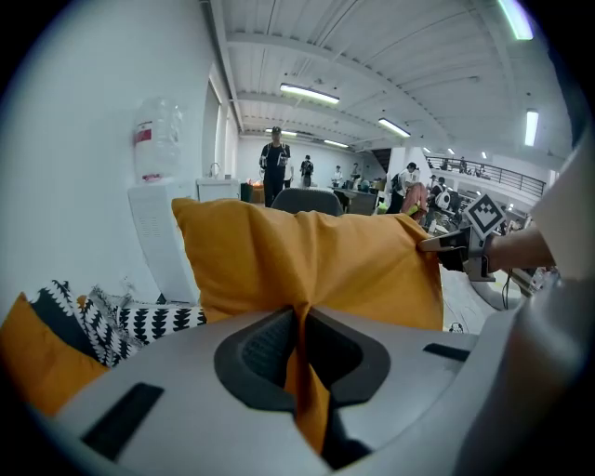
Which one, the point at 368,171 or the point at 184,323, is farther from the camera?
the point at 368,171

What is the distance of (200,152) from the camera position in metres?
1.507

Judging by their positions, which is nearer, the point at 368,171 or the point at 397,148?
the point at 397,148

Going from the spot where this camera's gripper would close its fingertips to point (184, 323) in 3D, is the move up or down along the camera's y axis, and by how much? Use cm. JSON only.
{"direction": "down", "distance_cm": 16.5}

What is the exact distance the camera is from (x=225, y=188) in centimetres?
168.1

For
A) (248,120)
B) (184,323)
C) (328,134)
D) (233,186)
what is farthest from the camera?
(328,134)

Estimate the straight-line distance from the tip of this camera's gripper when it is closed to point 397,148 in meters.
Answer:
6.918

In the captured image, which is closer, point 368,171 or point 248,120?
point 248,120

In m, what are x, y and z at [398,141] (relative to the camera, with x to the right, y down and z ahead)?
(3.998, -3.698, 4.237)

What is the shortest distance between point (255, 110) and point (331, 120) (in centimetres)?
255.0

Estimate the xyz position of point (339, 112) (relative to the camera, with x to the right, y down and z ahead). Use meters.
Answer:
(1.280, -3.681, 3.310)

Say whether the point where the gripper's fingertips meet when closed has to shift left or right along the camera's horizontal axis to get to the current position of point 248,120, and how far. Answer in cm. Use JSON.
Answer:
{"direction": "left", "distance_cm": 180.5}

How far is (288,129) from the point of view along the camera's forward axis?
15.874 feet

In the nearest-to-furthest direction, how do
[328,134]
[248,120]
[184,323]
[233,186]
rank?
[184,323] < [233,186] < [248,120] < [328,134]

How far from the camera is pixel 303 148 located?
205.26 inches

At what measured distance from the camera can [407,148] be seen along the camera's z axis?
13.061 feet

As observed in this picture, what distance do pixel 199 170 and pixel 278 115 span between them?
4171 millimetres

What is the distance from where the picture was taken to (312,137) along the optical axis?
5041mm

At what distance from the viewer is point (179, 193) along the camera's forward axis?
0.680 meters

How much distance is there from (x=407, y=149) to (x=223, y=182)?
6194mm

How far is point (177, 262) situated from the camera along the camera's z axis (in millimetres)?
723

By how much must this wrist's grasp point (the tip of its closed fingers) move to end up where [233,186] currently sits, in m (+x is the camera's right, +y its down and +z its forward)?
(-0.834, -0.700, 1.602)

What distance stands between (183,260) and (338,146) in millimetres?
6537

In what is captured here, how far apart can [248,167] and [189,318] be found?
18.993 ft

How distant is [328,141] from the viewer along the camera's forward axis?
16.960 ft

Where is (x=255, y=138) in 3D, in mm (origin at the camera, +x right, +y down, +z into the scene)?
(-1668, -3923, 4899)

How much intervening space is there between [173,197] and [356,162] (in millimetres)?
6727
